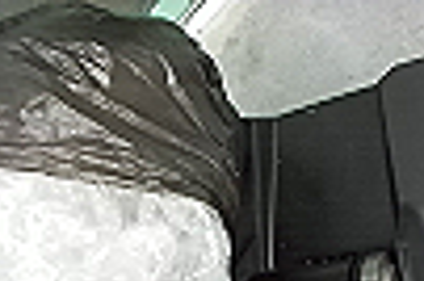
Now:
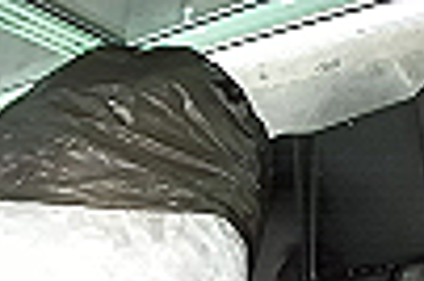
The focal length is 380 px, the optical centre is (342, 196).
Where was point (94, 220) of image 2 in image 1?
[61, 192]
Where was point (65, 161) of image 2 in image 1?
[27, 121]
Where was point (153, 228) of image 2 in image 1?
[127, 208]
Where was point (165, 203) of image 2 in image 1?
[144, 181]
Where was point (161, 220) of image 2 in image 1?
[137, 199]
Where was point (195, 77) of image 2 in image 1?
[178, 52]
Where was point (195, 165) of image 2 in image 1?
[177, 145]
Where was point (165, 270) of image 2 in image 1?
[138, 255]
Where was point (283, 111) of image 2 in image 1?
[239, 91]
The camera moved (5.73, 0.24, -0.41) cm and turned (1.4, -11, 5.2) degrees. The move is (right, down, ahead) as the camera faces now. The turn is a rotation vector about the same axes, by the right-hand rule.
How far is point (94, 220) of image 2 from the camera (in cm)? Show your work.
In image 1: (61, 192)
Lens distortion: small
Without the rotation = (61, 192) rotated by (-1.4, 11, -5.2) degrees = (162, 221)
Shift in x = 162 - 94 = 68 px
Pixels from centre = 162 - 342 = -180 px
Depth = (focal length × move right - pixels from centre × move ahead) / shift = (380 × 5.73 - (-180) × (-0.41)) / 68 = (2177.4 - 73.8) / 68 = 2103.6 / 68 = 30.9 cm
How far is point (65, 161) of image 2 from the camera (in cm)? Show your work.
In image 1: (27, 121)
Lens distortion: small
Without the rotation = (27, 121) rotated by (-1.4, 11, -5.2) degrees = (131, 161)
Shift in x = 131 - 65 = 66 px
Pixels from centre = 131 - 342 = -211 px
Depth = (focal length × move right - pixels from centre × move ahead) / shift = (380 × 5.73 - (-211) × (-0.41)) / 66 = (2177.4 - 86.51) / 66 = 2090.89 / 66 = 31.7 cm
